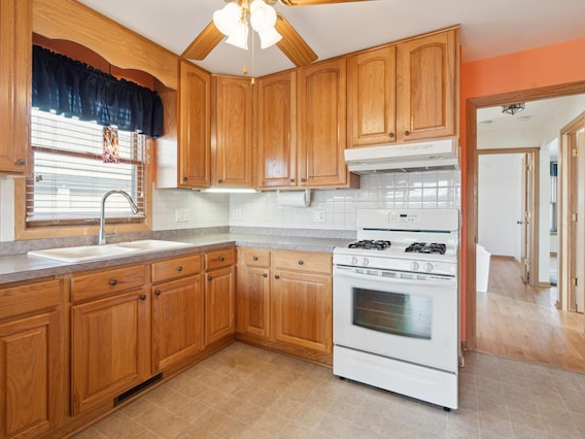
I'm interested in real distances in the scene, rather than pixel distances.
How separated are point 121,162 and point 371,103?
197 centimetres

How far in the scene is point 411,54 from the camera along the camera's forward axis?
226cm

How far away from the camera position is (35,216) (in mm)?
1908

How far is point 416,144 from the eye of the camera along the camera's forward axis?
2.11 m

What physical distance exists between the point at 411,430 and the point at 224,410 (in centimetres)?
105

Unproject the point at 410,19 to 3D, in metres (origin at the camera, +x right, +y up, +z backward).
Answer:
(0.75, 1.28, -2.04)

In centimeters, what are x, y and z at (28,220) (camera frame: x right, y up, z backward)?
(-159, 0, -186)

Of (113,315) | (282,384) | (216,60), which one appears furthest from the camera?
(216,60)

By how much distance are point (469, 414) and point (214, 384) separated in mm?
1570

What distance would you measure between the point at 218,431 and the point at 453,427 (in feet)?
4.18

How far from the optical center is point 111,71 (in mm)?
2245

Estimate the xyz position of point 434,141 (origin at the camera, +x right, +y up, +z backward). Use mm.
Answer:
(923, 508, -2086)

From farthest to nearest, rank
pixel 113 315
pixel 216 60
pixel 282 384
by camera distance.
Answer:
pixel 216 60 > pixel 282 384 > pixel 113 315

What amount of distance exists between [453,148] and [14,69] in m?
2.47

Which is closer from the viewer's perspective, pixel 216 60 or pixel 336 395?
pixel 336 395

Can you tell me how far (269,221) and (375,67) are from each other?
66.3 inches

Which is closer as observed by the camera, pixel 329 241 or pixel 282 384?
pixel 282 384

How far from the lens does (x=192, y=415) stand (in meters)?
1.81

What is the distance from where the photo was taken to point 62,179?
2.08 m

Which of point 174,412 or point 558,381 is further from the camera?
point 558,381

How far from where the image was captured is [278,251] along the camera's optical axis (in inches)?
97.7

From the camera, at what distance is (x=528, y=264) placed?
4.88 meters

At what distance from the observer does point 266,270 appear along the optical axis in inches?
100
